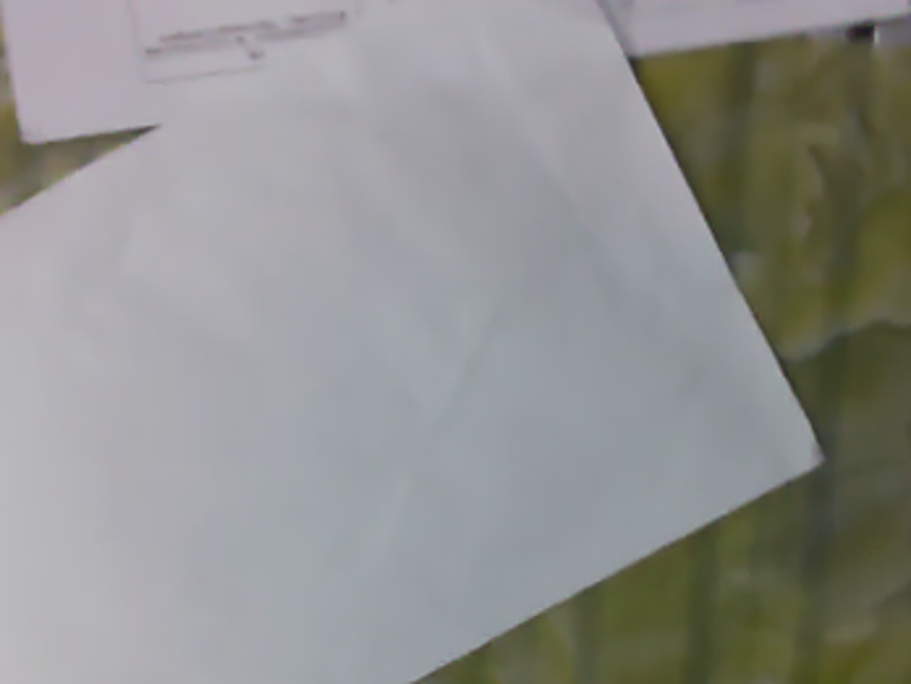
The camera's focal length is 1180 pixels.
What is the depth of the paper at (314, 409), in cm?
40.5
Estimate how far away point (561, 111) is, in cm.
40.0
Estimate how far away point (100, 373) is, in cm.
40.7
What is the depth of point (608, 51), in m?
0.399
